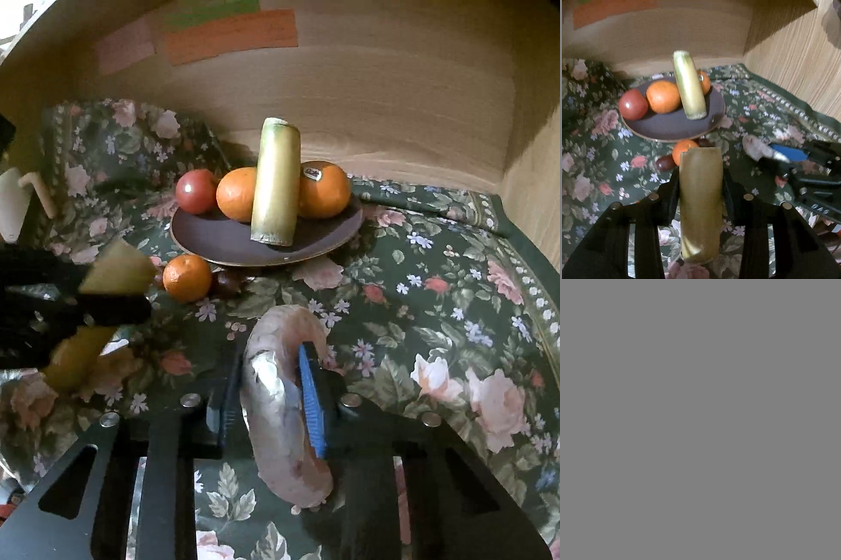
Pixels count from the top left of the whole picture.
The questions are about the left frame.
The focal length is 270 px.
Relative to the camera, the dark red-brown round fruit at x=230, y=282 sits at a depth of 20.6 centimeters.
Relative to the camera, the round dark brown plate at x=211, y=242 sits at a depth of 24.3 centimeters.
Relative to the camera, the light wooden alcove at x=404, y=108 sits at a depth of 26.1 centimeters.
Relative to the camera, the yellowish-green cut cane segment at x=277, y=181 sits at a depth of 20.6 centimeters.
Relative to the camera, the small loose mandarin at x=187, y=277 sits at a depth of 18.0 centimeters.
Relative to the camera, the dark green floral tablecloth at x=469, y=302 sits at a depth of 17.1 centimeters.
